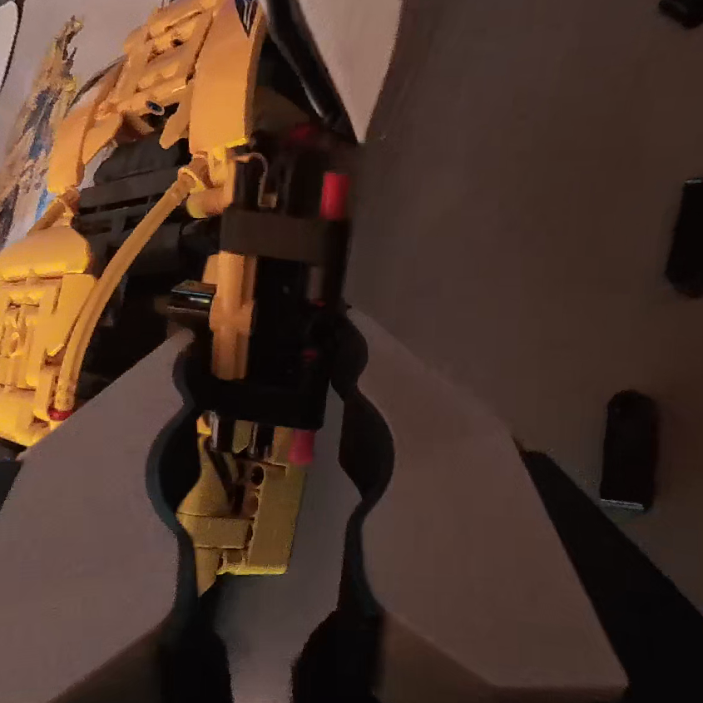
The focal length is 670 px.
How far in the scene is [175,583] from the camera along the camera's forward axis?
72 mm

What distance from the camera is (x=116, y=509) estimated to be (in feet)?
0.265

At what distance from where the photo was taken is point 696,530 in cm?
13.2

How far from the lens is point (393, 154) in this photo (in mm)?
202

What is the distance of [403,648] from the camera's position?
0.225 feet
